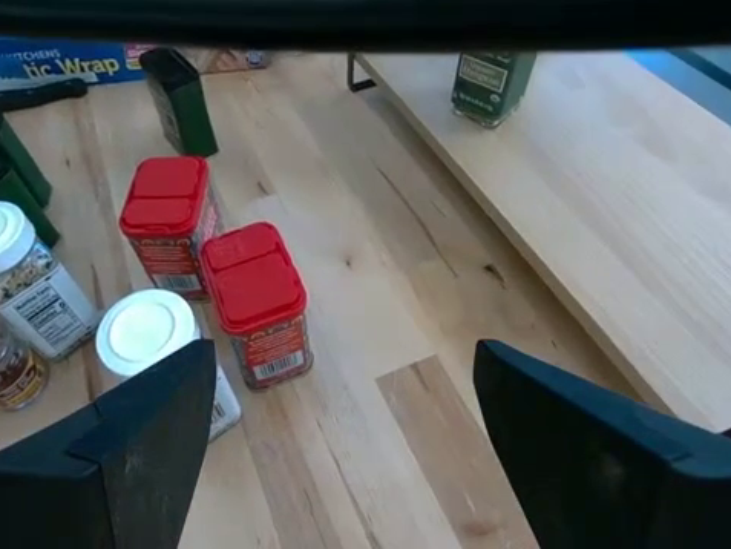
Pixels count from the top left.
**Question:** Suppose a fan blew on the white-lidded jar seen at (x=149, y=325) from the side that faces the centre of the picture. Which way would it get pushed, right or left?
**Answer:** Left.

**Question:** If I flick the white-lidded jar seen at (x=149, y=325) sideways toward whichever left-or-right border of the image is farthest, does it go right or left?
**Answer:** Right.

